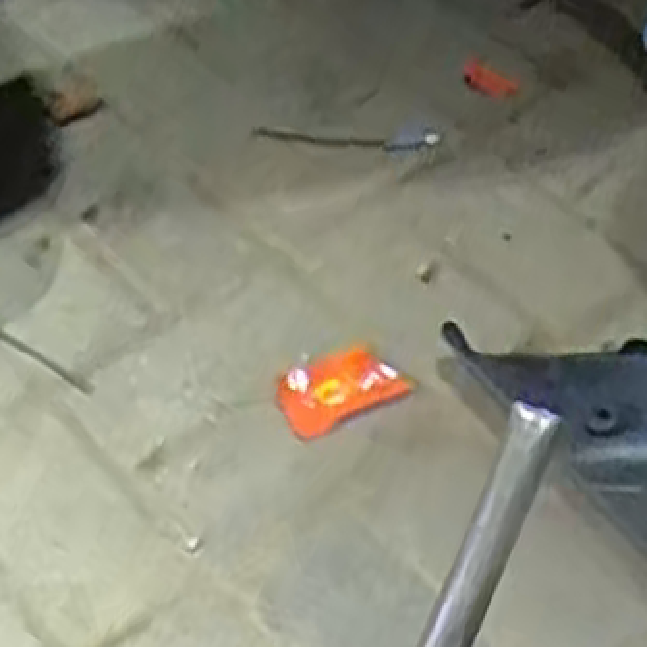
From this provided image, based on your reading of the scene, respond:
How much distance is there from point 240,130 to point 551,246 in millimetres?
277

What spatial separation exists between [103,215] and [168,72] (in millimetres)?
153

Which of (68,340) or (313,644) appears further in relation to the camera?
(68,340)

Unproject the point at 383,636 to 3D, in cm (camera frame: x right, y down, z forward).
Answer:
(3.6, 18.7, 82.5)

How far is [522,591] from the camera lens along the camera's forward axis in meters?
0.82

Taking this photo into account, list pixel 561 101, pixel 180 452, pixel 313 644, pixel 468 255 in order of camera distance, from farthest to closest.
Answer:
pixel 561 101, pixel 468 255, pixel 180 452, pixel 313 644

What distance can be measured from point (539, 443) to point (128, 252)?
0.56m

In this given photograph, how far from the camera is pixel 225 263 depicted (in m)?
1.00

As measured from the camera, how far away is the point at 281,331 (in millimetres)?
969

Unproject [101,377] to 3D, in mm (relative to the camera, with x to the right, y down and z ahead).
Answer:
(-151, 37, 951)

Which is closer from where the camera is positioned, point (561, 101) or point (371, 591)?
point (371, 591)

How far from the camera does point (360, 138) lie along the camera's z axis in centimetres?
106.6

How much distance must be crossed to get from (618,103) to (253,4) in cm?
30.1

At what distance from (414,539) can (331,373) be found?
0.14 meters

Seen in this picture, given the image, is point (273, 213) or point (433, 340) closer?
point (433, 340)

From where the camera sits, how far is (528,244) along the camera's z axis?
1000 millimetres

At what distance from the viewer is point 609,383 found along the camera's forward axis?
35.07 inches

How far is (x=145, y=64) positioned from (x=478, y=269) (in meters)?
0.34

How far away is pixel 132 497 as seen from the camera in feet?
2.93

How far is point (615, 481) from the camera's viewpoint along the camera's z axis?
863mm

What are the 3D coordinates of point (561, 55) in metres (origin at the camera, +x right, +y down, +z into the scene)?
(0.190, -0.214, 1.123)

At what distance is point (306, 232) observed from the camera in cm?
102.8

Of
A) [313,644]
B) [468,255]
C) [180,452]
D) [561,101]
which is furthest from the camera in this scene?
[561,101]
